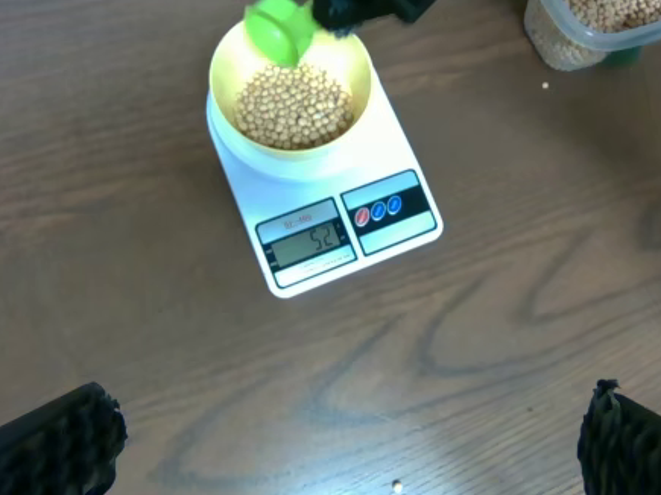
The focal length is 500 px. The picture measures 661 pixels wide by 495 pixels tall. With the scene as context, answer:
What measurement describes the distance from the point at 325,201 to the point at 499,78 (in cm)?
21.6

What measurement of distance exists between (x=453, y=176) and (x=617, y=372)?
21.5 cm

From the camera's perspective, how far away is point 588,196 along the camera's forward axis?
43.6cm

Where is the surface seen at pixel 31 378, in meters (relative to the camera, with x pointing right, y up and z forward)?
(-0.221, -0.097, 0.375)

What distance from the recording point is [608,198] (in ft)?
1.43

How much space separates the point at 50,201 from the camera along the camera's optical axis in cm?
40.9

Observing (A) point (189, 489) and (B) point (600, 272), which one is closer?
(A) point (189, 489)

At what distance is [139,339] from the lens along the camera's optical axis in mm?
386

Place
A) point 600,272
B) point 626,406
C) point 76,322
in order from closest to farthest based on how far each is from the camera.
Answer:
point 626,406 < point 76,322 < point 600,272

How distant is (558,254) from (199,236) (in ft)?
1.00

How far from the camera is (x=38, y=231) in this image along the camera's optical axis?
40.3cm

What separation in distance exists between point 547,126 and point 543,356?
21.3 cm

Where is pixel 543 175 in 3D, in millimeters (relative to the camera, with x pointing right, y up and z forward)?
(194, 66, 439)

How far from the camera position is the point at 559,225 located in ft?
1.40

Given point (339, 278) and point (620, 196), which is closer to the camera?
point (339, 278)

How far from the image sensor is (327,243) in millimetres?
396

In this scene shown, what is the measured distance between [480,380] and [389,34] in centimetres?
32.7

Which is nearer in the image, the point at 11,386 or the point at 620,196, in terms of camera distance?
the point at 11,386

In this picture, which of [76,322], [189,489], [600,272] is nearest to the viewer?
[189,489]

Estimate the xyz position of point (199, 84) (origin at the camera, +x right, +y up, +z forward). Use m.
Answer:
(-0.115, 0.145, 0.444)

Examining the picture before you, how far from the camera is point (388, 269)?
409 mm

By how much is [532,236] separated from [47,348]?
0.40 meters

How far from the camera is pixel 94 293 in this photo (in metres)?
0.39
